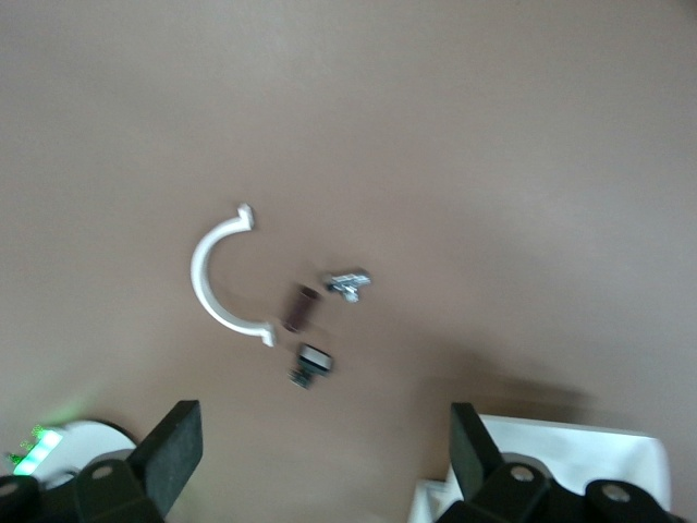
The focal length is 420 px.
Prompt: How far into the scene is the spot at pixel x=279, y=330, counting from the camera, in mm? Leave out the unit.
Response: 620

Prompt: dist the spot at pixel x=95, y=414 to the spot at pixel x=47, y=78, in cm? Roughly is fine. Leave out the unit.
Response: 50

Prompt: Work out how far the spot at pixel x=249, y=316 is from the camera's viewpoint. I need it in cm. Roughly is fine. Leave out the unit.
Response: 62

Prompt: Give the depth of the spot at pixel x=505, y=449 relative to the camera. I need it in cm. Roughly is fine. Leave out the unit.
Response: 59

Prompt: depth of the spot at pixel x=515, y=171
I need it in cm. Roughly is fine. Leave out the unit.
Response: 54

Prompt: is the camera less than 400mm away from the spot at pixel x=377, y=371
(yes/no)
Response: no

